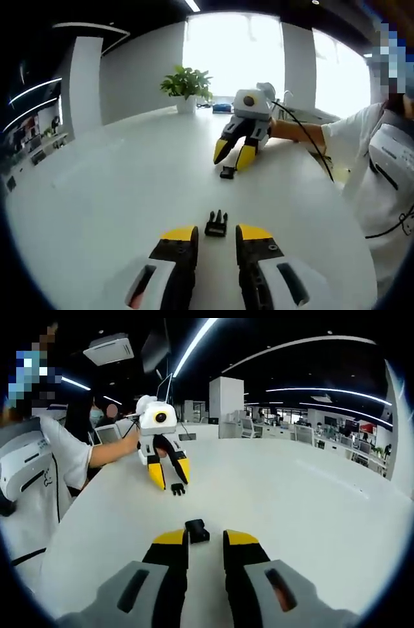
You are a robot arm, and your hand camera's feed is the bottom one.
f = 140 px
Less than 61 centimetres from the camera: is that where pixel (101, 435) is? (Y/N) N
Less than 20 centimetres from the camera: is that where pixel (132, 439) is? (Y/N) N
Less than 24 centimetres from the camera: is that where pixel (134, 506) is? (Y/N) Y
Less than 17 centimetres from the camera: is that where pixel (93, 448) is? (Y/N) N
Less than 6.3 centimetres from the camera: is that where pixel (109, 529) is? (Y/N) N
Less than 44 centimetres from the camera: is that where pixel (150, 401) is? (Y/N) Y
